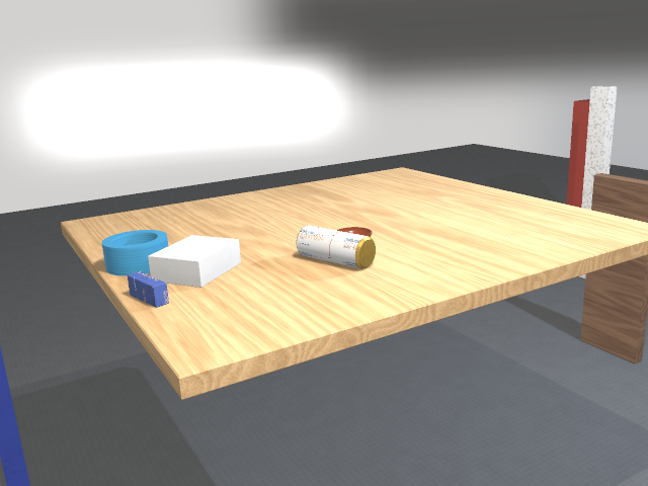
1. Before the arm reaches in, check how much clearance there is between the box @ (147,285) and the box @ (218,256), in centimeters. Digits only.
4.0
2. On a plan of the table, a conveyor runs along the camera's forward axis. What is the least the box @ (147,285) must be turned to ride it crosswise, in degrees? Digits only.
45
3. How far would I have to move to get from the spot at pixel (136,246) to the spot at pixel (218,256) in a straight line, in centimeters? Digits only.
13.9
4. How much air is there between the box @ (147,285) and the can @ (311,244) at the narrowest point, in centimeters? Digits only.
25.0
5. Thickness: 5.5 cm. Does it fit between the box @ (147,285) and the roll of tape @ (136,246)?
yes
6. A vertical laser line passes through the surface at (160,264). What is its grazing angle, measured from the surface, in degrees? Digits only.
0
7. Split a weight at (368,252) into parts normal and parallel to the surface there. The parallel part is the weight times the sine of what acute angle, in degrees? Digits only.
90
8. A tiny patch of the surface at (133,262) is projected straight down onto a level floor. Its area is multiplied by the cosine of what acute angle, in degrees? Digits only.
90
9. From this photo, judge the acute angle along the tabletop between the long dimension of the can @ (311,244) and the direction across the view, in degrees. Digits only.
40
